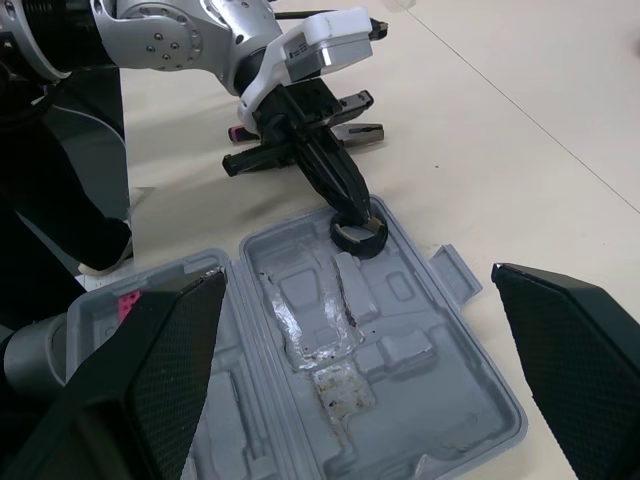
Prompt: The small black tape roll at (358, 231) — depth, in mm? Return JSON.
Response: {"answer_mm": 298}

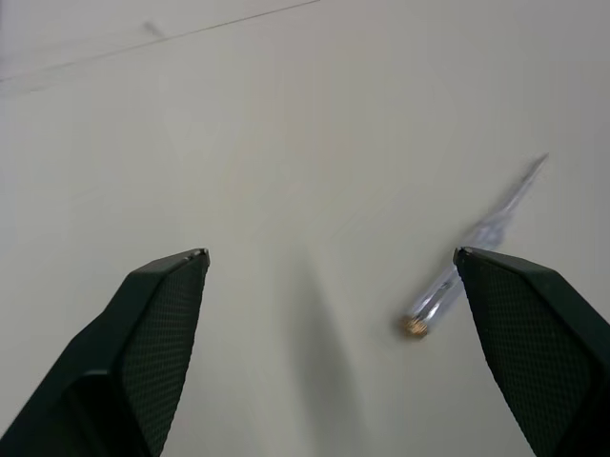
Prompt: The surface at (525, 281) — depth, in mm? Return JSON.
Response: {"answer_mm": 71}

